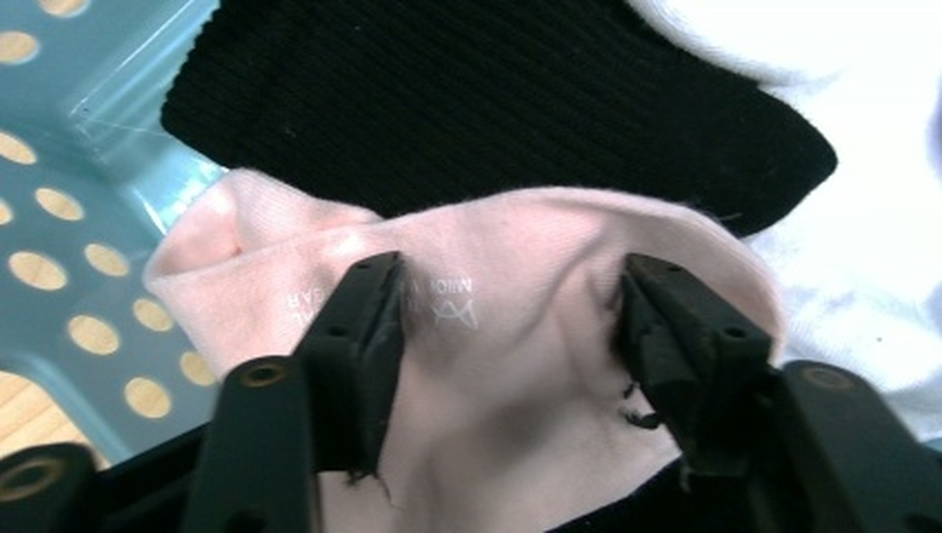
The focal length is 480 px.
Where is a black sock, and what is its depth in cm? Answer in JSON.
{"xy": [489, 101], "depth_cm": 10.5}
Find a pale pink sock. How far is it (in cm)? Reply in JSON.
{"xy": [276, 260], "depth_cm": 9.2}
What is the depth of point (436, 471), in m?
0.10
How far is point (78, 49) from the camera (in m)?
0.11
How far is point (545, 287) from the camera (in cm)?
8.7
